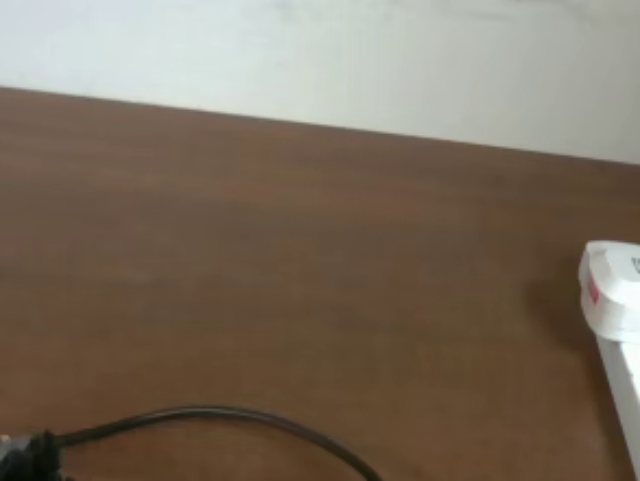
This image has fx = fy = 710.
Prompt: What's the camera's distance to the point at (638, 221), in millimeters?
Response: 517mm

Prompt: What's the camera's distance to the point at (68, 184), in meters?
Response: 0.509m

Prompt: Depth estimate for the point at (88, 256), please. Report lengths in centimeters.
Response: 43.5cm

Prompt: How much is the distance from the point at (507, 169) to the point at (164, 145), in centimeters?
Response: 27.8cm

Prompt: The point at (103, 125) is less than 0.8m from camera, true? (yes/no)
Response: yes

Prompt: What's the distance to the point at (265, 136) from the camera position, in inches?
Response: 23.7in

